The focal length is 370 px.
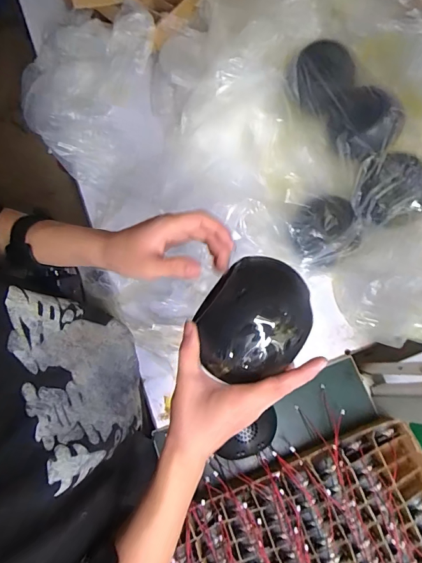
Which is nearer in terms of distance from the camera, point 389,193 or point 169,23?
point 389,193

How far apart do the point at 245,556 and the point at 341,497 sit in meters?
0.176

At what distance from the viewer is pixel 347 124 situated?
2.178 ft

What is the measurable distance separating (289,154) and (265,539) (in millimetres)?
662

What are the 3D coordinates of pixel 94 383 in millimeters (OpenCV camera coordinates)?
(-123, 107, 389)

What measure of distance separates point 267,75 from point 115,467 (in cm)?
72.0

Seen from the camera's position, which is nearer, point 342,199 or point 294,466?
point 294,466

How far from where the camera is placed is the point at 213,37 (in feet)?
2.341

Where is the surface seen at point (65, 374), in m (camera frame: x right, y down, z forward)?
(-0.142, 0.091, 0.363)

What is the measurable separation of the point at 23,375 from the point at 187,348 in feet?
0.464

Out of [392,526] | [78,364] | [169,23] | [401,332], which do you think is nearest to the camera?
[78,364]

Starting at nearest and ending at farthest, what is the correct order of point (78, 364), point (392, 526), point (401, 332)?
point (78, 364), point (392, 526), point (401, 332)

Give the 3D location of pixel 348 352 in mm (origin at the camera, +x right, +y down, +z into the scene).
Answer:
(259, 133, 699)

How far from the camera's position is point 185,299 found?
27.81 inches

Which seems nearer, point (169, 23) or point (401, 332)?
point (401, 332)

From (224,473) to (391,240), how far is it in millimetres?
513

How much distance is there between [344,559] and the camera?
575 millimetres

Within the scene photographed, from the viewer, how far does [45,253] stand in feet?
1.375

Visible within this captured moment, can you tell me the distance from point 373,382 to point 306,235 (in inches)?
11.82

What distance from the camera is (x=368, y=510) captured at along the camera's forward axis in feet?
1.934

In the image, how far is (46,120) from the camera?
2.365 ft

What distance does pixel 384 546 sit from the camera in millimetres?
576

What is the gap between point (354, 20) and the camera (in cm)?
64.0
